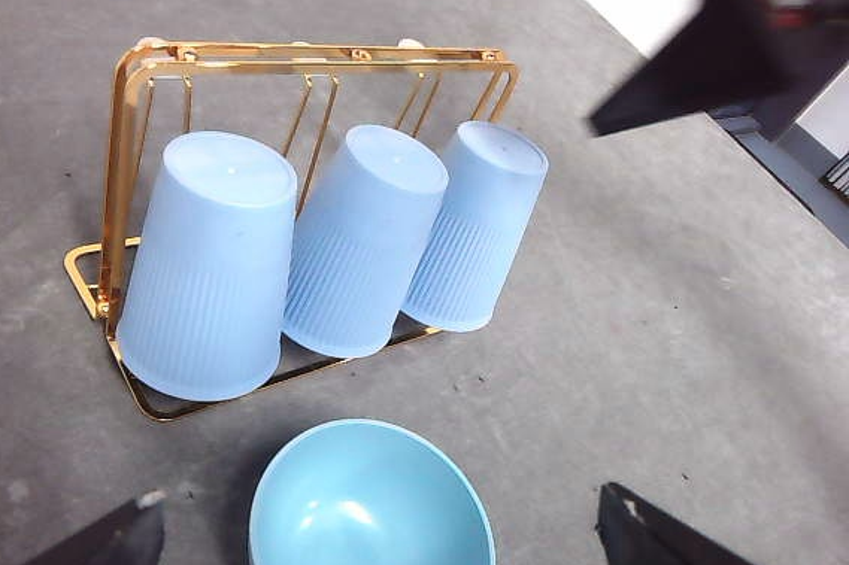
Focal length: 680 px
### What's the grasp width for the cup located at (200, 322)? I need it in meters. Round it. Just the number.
0.06

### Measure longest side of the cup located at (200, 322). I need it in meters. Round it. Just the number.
0.12

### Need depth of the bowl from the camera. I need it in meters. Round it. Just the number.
0.36

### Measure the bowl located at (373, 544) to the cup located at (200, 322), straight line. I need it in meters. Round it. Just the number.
0.15

